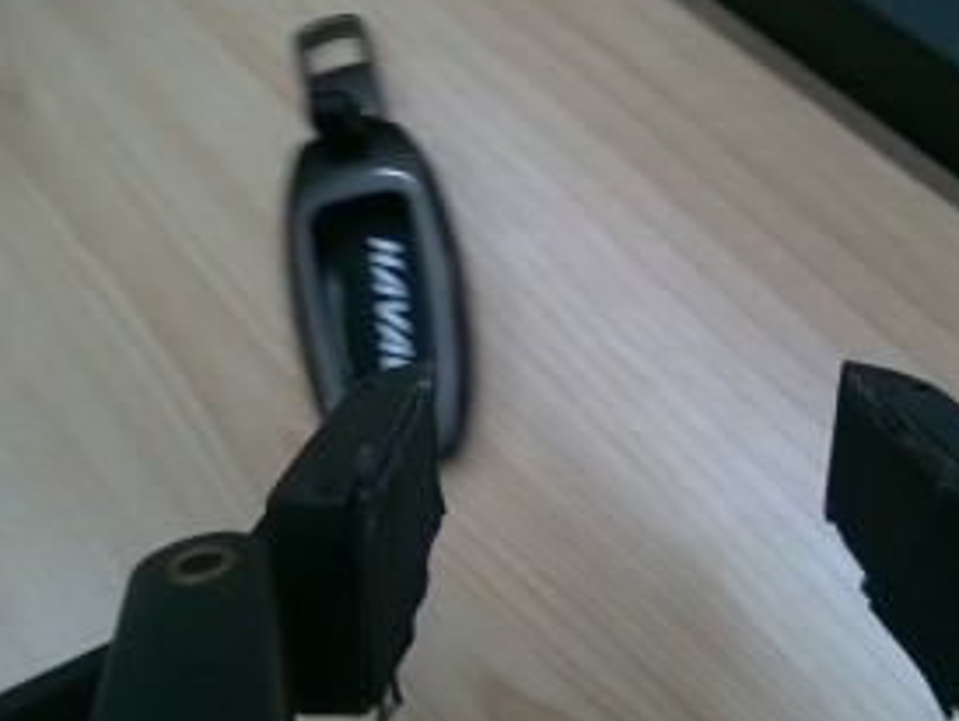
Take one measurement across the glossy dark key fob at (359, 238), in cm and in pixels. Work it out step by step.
Real span ≈ 3.7 cm
Endpoints: (292, 246), (449, 229)
Span in pixels = √((449 − 292)² + (246 − 229)²) = 158 px
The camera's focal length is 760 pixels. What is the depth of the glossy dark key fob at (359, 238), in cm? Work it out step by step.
Distance = focal length × real span / span in pixels = 760 × 3.7 / 158 = 17.8 cm
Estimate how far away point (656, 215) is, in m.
0.196
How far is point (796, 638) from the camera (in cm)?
16.1
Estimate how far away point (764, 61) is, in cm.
20.9
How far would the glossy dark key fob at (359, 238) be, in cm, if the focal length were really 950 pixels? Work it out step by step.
Distance = focal length × real span / span in pixels = 950 × 3.7 / 158 = 22.2 cm
